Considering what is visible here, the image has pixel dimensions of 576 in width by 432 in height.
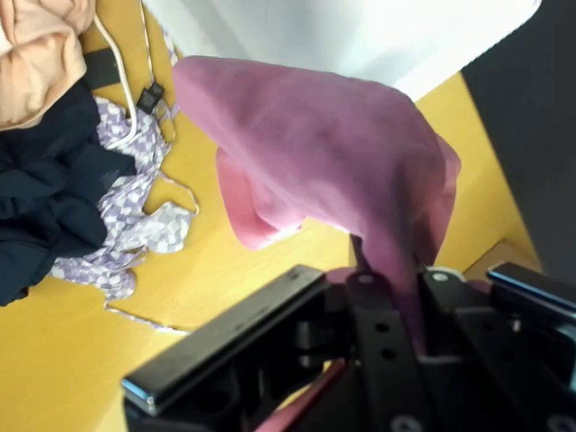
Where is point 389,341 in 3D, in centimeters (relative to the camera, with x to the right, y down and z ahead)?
(2.1, 2.6, 9.2)

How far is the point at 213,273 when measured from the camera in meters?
0.594

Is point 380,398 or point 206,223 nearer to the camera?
point 380,398

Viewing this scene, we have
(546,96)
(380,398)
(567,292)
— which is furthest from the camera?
(546,96)

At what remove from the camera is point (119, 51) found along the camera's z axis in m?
0.496

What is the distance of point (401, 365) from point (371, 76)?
0.325 metres

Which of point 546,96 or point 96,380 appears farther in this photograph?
point 96,380

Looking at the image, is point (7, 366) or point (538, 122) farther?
point (7, 366)

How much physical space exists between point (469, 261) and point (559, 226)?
126mm

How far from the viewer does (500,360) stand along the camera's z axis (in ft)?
0.280

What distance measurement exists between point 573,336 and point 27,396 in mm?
754

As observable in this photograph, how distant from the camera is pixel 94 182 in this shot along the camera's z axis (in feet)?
1.698

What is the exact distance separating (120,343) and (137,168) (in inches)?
10.37

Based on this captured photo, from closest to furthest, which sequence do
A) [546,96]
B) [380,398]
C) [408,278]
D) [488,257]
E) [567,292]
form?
[380,398], [567,292], [408,278], [546,96], [488,257]

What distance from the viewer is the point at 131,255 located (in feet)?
1.856

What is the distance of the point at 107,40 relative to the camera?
0.490 meters

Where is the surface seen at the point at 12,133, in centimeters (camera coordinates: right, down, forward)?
(-30.1, -9.0, 49.4)

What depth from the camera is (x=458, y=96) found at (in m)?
0.517

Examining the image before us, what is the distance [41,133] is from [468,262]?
1.813 ft

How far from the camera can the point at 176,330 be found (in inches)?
24.41

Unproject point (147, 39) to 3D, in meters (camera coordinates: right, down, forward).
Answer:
(-0.156, -0.197, 0.497)

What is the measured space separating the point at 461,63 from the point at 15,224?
0.467 meters

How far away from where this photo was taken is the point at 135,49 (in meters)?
0.498
